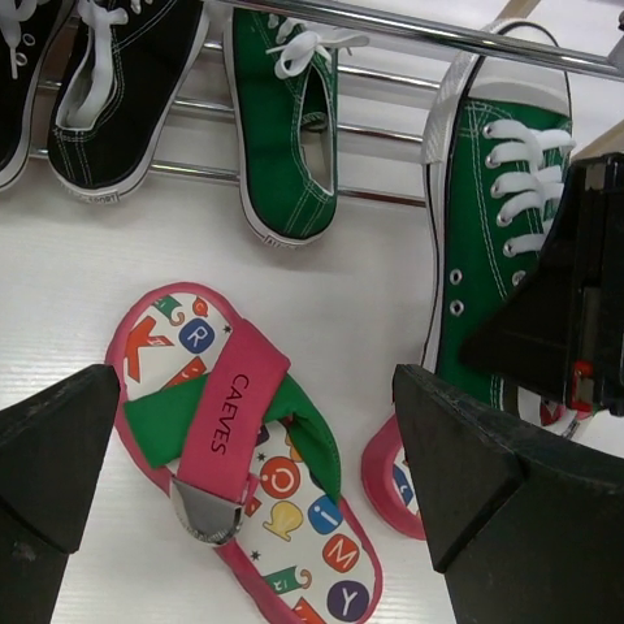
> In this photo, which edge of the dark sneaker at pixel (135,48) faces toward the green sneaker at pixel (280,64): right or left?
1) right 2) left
1) right
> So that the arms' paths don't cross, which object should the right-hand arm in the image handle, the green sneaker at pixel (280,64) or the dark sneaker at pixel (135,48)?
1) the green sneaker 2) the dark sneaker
1) the green sneaker
